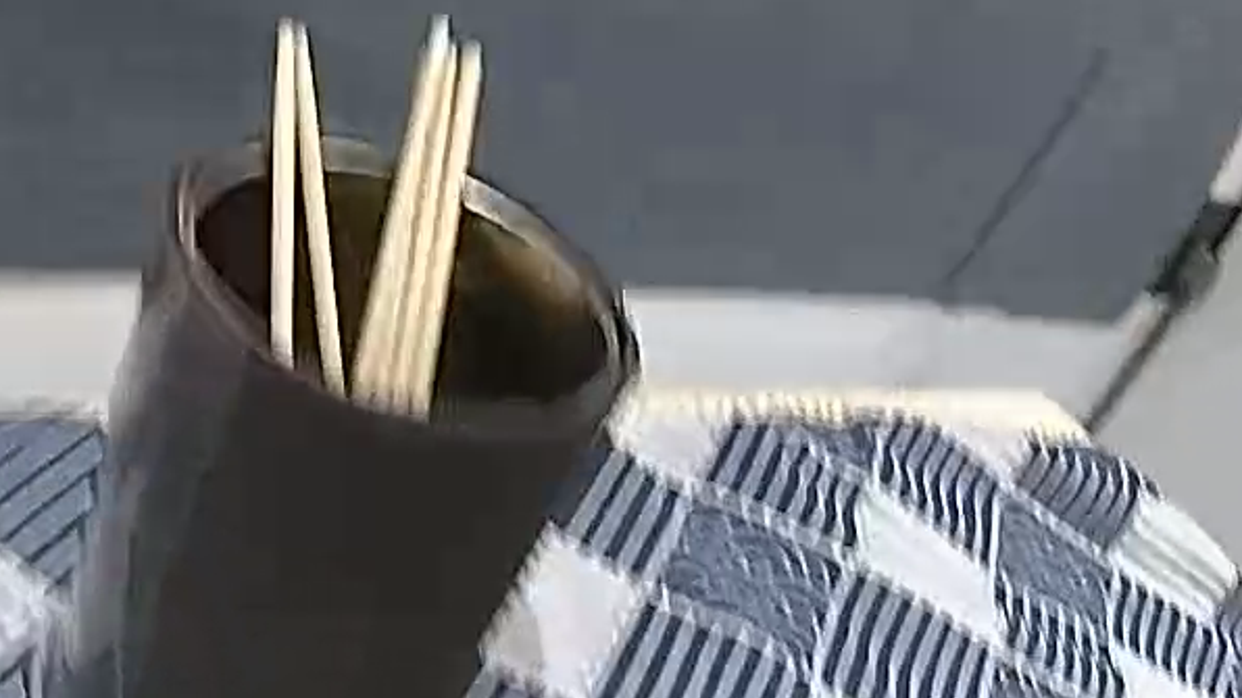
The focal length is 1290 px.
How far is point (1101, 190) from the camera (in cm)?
73.9
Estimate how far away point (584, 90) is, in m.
0.521
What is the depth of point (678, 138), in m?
0.563
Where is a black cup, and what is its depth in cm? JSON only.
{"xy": [296, 561], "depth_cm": 25.7}
